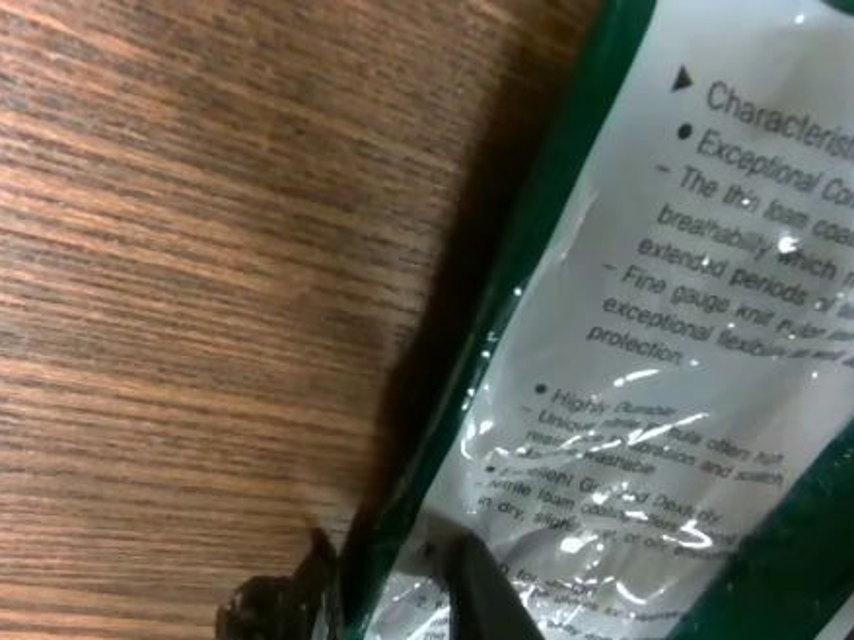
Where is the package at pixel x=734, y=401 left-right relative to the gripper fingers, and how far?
Right by 46 millimeters.
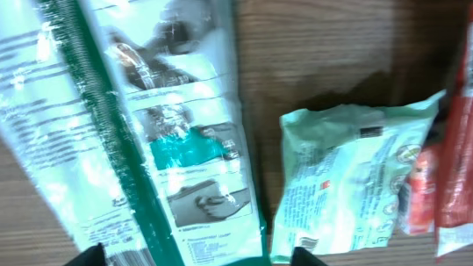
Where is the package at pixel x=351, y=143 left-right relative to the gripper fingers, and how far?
Right by 80 millimeters.
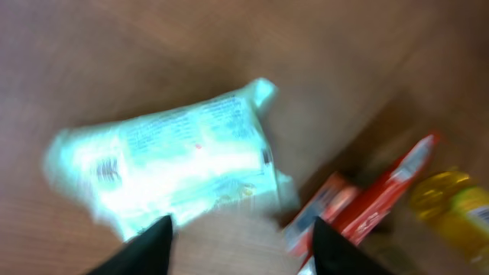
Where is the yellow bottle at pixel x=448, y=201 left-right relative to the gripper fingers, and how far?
Right by 184 millimeters.
